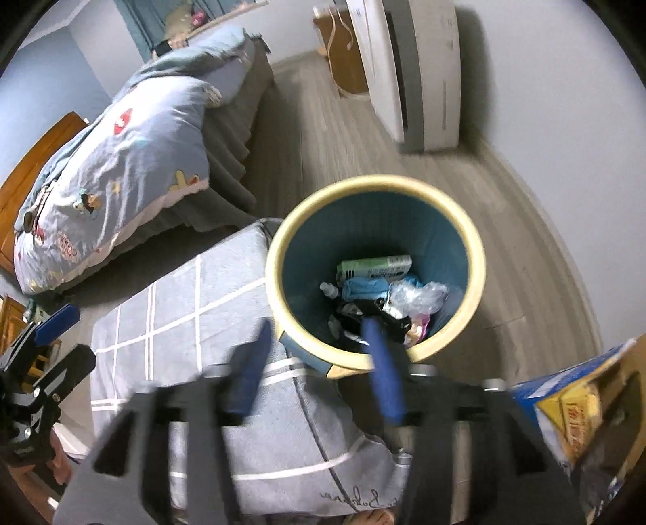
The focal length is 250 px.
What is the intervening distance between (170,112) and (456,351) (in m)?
0.730

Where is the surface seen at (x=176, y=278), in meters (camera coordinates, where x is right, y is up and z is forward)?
(-0.257, -0.025, 0.394)

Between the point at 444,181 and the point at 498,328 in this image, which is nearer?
the point at 498,328

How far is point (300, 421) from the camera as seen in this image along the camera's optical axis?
0.227 meters

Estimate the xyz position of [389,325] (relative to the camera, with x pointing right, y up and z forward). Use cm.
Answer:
(9.3, -8.2, 31.9)

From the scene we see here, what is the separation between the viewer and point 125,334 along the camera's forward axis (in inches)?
14.47

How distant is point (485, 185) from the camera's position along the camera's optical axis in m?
0.598

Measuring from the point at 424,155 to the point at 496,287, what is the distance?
0.501 metres

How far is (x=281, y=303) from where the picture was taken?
272 millimetres

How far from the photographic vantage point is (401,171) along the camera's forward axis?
0.708m

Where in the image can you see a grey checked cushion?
(193,307)

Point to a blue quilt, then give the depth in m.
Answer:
(121, 153), 0.380 m

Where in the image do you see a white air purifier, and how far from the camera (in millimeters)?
[407, 69], 491 millimeters

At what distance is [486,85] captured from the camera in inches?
17.44

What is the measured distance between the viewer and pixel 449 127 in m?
0.646

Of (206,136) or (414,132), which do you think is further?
(414,132)

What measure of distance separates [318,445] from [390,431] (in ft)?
0.810

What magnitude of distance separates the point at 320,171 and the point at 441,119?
17.56 inches

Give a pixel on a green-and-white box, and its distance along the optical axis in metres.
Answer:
(373, 266), 0.434 metres

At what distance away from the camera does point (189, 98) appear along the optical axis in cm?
36.0

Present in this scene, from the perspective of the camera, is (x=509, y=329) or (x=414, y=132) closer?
(x=509, y=329)
